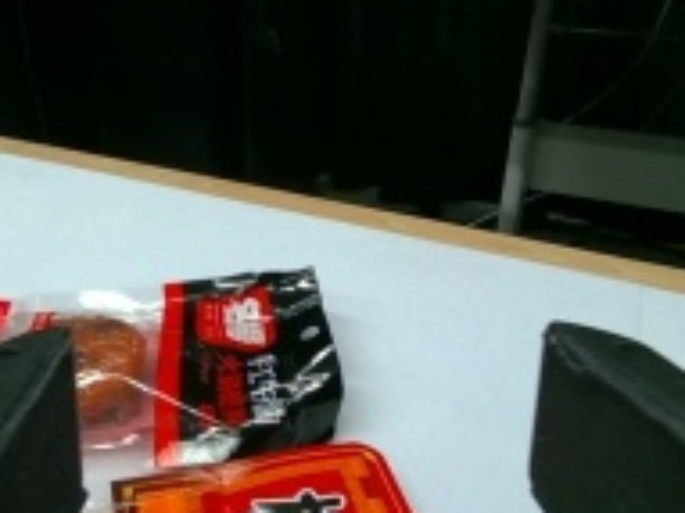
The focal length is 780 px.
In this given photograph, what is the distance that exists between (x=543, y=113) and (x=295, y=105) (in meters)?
0.610

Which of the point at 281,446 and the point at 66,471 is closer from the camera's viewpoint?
the point at 66,471

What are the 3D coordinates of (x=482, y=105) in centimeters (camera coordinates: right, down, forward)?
(36.9, -40.3, 221.8)

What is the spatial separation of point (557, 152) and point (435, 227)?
4.284ft

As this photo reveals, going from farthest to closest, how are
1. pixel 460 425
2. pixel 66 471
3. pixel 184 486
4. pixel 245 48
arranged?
pixel 245 48, pixel 460 425, pixel 184 486, pixel 66 471

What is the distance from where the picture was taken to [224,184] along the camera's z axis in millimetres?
572

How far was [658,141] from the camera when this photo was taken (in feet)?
5.464

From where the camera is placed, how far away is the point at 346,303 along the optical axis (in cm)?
37.9

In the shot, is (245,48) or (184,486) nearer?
(184,486)

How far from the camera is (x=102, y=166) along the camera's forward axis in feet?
2.033

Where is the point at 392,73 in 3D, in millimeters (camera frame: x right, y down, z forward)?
(130, -500, 2233)

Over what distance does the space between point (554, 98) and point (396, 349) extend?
5.173 feet

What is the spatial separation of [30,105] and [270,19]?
0.552 metres

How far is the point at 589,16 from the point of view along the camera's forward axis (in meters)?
1.769

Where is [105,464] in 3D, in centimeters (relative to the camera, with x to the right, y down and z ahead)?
(-8.0, 7.1, 25.3)

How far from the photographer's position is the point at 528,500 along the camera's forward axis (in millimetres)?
260

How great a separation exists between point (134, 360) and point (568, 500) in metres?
0.216

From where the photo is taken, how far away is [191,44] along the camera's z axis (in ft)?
5.624

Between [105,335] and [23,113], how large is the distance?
149.7 centimetres

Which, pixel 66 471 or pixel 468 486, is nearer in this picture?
pixel 66 471

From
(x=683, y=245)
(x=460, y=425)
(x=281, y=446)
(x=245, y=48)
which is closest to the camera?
(x=281, y=446)

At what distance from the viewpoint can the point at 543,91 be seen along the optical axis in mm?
1710

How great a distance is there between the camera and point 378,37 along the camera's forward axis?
2.204 meters
